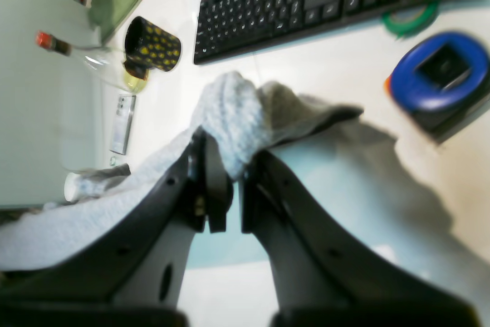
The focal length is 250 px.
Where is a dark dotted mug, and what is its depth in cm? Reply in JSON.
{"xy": [152, 46], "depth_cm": 49.6}
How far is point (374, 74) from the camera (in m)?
0.294
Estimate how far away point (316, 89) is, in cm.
34.1
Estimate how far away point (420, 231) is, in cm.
25.7
